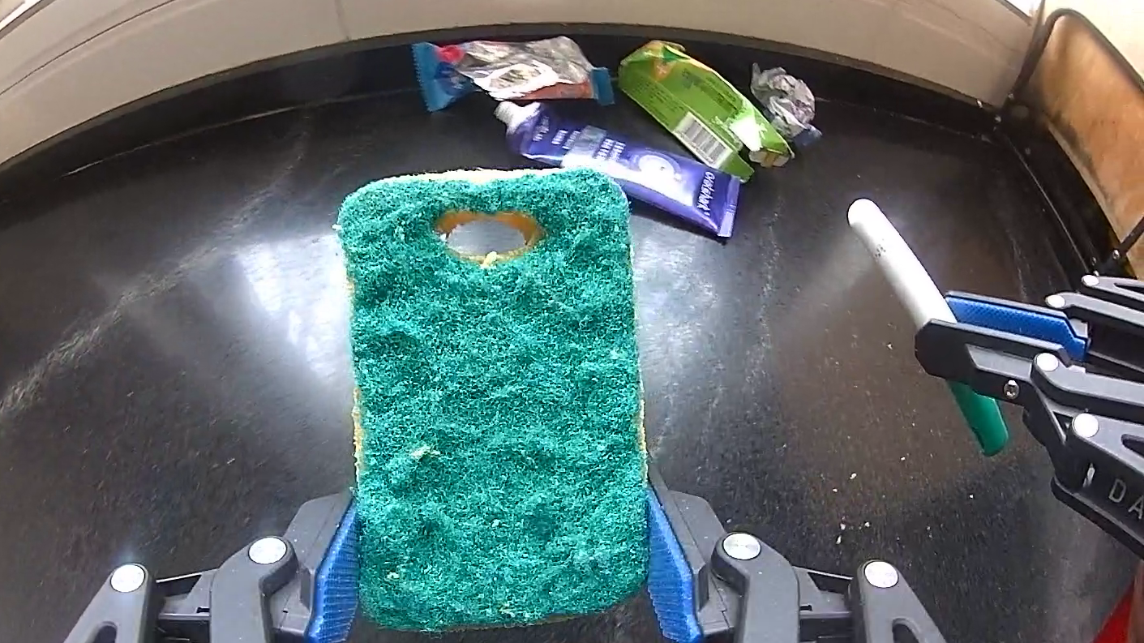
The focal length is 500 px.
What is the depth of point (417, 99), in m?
0.32
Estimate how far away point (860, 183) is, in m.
0.28
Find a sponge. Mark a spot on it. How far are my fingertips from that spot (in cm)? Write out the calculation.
Where the fingertips would meet: pixel (497, 456), depth ≈ 13.1 cm
Sponge: pixel (494, 370), depth ≈ 9.6 cm
Forward = object depth − fingertip depth = 9.6 − 13.1 = -3.5 cm
Right of the fingertips ≈ 0.0 cm
Down from the fingertips ≈ -2.6 cm
Distance = √(forward² + right² + down²) = √((-3.5)² + 0.0² + (-2.6)²) = 4.4 cm
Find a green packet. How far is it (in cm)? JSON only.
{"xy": [715, 122], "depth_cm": 26.7}
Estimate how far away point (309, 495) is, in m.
0.19
